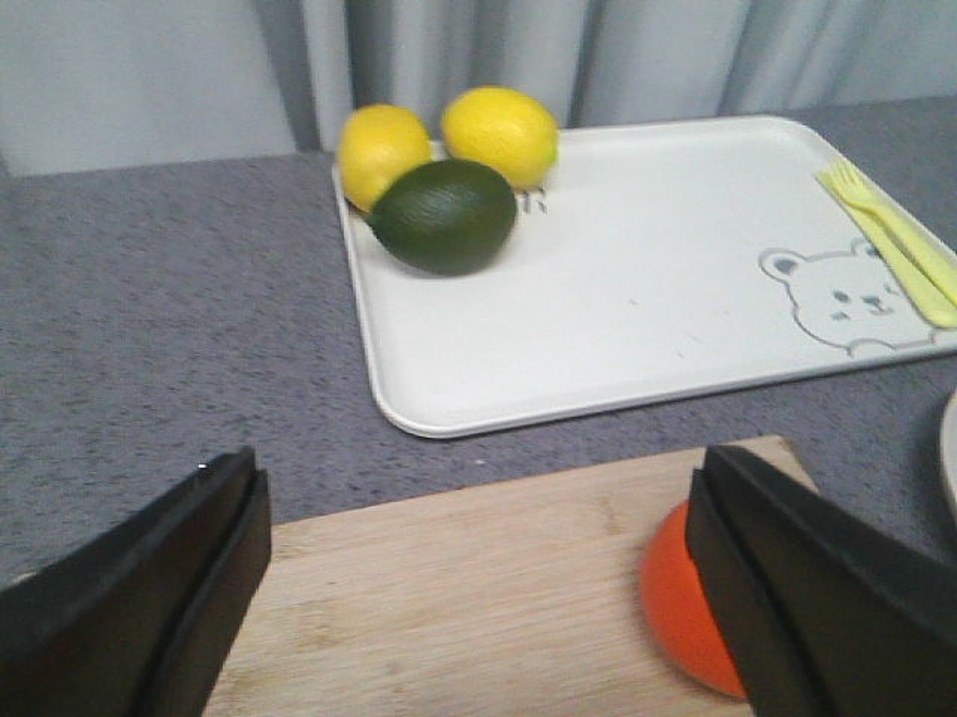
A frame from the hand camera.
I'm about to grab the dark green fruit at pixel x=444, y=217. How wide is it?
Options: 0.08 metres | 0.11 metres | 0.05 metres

0.08 metres

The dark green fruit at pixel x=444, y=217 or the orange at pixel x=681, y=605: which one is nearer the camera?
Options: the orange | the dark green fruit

the orange

